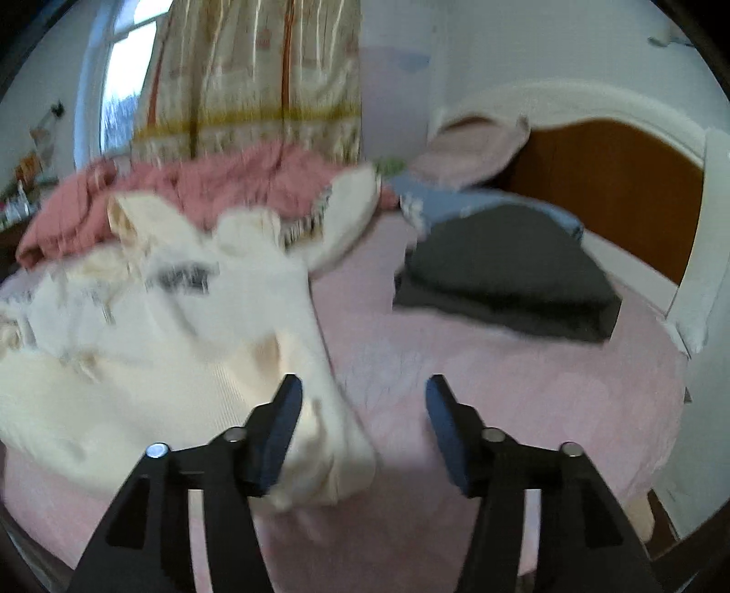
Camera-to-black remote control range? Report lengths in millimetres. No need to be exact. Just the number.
no black remote control visible
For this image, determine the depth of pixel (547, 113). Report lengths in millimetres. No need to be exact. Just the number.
583
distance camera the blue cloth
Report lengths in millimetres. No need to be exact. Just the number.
615
